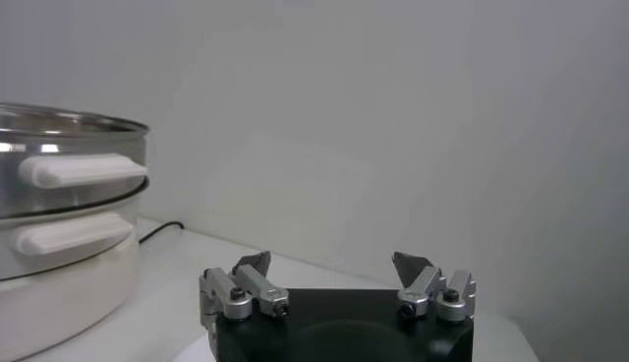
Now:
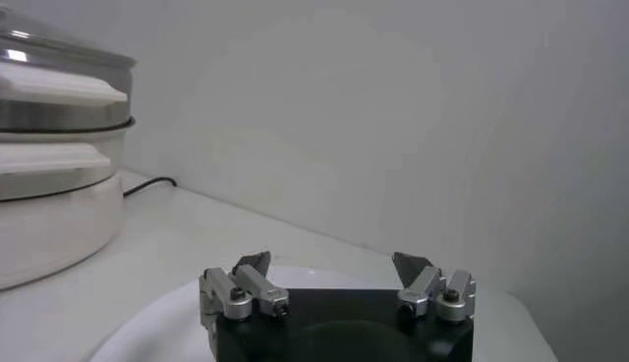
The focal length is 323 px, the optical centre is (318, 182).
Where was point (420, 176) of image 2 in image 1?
[414, 209]
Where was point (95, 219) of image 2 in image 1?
[118, 277]
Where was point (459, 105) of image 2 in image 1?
[445, 142]
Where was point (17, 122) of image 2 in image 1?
[53, 204]
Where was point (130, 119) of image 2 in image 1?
[145, 179]
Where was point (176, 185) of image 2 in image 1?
[184, 228]
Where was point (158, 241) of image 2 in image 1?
[174, 289]
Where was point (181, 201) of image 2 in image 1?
[190, 244]
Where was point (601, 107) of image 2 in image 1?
[574, 139]
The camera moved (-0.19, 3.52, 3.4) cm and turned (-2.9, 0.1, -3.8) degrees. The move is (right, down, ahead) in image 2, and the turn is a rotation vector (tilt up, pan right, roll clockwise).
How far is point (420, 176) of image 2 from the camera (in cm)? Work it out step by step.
Match in image 1: (414, 209)
Lens distortion: small
Without the rotation = (414, 209) rotated by (2.9, -0.1, 3.8) degrees = (412, 199)
Disparity in y = 199 - 176 = 23 px
Pixels from centre = 199 - 182 = 17 px
Depth = (focal length * move down - pixels from centre * move ahead) / disparity = (323 * 3.52 - 17 * 3.4) / 23 = (1136.96 - 57.8) / 23 = 1079.16 / 23 = 46.9 cm
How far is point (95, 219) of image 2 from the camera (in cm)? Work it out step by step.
Match in image 1: (118, 277)
Lens distortion: small
Without the rotation = (118, 277) rotated by (2.9, -0.1, 3.8) degrees = (114, 246)
Disparity in y = 246 - 219 = 27 px
Pixels from centre = 246 - 182 = 64 px
Depth = (focal length * move down - pixels from centre * move ahead) / disparity = (323 * 3.52 - 64 * 3.4) / 27 = (1136.96 - 217.6) / 27 = 919.36 / 27 = 34.1 cm
